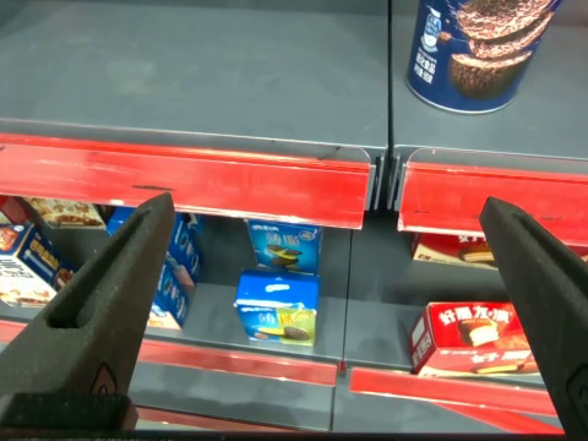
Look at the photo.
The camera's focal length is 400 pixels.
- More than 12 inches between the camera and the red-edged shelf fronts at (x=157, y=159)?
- No.
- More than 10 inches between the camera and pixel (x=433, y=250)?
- Yes.
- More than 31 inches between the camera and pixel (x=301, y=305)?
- No.
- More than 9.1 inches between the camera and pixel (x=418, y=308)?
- Yes.
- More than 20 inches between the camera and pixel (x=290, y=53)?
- No.
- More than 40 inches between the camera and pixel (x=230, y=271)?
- No.
